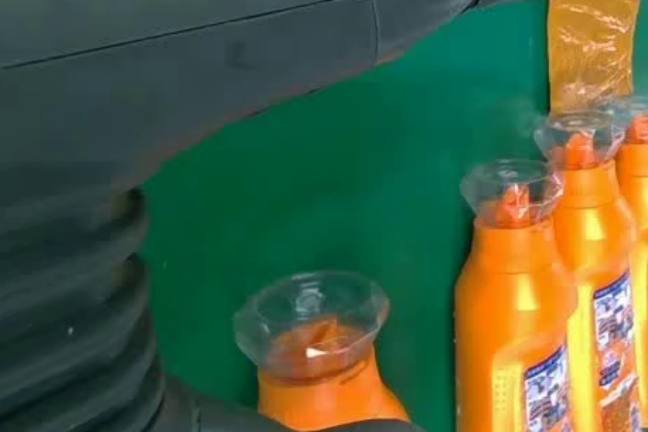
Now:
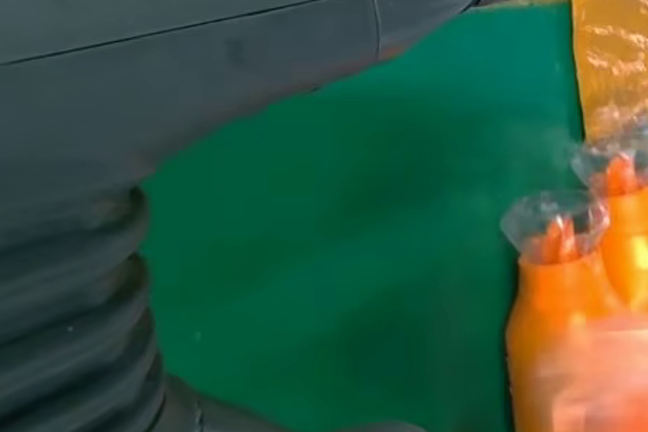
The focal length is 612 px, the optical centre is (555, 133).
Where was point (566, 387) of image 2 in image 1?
[507, 343]
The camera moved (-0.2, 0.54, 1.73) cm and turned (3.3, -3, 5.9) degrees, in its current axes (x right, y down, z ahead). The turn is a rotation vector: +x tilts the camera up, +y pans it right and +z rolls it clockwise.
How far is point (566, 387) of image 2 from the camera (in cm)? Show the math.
Match in image 1: (507, 343)
Lens distortion: small
With the camera's turn undone = (507, 343) rotated by (-3.3, 3, -5.9) degrees = (562, 385)
Disparity in x = 562 - 566 = -4 px, too small to triangulate
Estimated depth: about 31.0 cm
